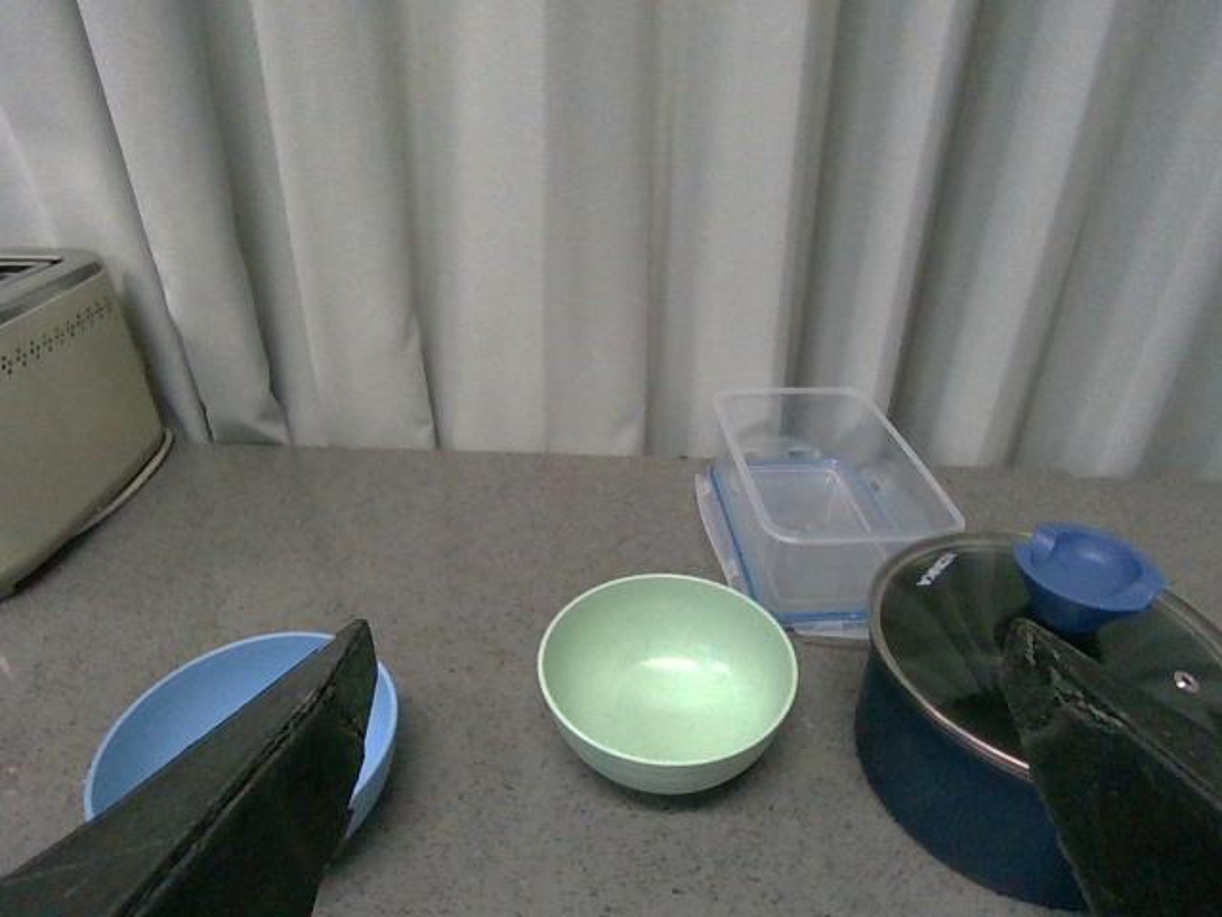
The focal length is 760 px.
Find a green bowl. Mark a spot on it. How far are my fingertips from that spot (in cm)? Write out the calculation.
Where the fingertips would meet: at (671, 638), depth ≈ 10.0 cm
Green bowl: at (667, 677), depth ≈ 45.1 cm
Ahead = object depth − fingertip depth = 45.1 − 10.0 = 35.1 cm
Right of the fingertips ≈ 2.5 cm
Down from the fingertips ≈ 10.2 cm
Total distance = √(ahead² + right² + down²) = √(35.1² + 2.5² + 10.2²) = 36.6 cm
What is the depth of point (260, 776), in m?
0.073
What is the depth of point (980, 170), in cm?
58.9
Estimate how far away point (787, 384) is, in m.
0.683
